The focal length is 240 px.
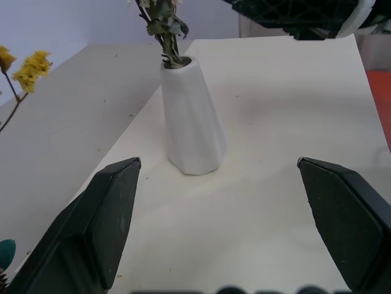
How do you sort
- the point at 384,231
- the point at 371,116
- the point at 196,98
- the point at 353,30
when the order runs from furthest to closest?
1. the point at 371,116
2. the point at 196,98
3. the point at 353,30
4. the point at 384,231

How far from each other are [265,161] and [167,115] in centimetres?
14.8

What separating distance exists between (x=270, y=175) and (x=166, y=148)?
16.9 centimetres

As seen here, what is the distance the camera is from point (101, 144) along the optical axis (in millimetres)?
431

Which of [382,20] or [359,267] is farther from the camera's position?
[382,20]

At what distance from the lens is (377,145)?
0.314 m

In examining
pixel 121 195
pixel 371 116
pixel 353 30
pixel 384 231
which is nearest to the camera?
pixel 384 231

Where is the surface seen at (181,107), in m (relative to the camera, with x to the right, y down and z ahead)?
(-0.016, -0.047, 0.275)

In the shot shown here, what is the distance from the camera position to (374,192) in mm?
68

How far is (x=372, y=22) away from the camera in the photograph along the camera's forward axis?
7.79 inches

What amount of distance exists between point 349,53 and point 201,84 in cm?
42.4

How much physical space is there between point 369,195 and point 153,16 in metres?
0.222

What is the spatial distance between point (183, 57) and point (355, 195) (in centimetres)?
23.9

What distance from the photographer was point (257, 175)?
0.318m

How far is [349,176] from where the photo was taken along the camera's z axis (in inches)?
2.94

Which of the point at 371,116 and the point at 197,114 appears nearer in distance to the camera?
the point at 197,114

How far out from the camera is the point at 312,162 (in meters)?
0.093

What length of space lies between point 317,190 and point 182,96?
0.660 feet

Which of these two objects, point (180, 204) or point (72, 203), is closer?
point (72, 203)

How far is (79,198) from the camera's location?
68mm

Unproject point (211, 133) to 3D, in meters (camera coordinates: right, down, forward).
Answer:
(0.021, -0.019, 0.307)

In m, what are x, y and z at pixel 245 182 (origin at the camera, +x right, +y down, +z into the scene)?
(0.066, 0.045, 0.313)

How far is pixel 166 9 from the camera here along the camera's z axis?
21.6 centimetres
